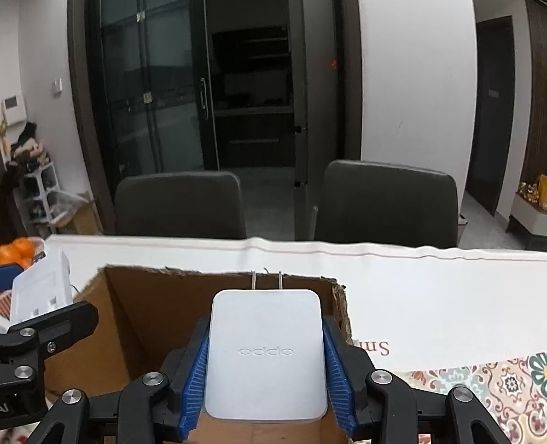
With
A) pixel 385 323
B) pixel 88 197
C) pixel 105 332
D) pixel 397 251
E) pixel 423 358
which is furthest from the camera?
pixel 88 197

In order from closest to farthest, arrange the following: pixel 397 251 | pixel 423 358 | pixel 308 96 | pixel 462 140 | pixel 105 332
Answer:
pixel 105 332
pixel 423 358
pixel 397 251
pixel 462 140
pixel 308 96

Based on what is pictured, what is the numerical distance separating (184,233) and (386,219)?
1.617ft

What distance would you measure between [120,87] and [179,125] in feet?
1.494

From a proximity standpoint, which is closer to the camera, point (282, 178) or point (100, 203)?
point (100, 203)

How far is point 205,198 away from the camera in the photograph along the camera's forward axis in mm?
637

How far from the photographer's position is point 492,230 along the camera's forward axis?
2.026 metres

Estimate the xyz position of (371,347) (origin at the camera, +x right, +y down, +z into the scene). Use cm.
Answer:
(12.7, 15.8, 32.3)

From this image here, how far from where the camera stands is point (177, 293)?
0.241m

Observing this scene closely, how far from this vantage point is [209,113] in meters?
1.344

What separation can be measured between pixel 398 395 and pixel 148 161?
5.583 feet

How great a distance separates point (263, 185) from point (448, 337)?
2.656m

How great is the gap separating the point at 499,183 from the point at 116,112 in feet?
10.685

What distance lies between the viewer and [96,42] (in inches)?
46.14

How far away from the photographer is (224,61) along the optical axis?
289.4 centimetres

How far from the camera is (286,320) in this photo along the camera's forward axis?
100mm

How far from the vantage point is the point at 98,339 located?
0.228 metres

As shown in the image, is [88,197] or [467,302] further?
[88,197]

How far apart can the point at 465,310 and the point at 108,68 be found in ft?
6.094

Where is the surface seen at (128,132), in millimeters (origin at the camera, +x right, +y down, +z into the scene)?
(-838, -545, 1449)

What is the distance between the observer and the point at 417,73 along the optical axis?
1.036m

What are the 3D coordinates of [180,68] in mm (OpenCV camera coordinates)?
(-469, -805, 1260)

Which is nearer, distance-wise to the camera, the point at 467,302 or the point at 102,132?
the point at 467,302
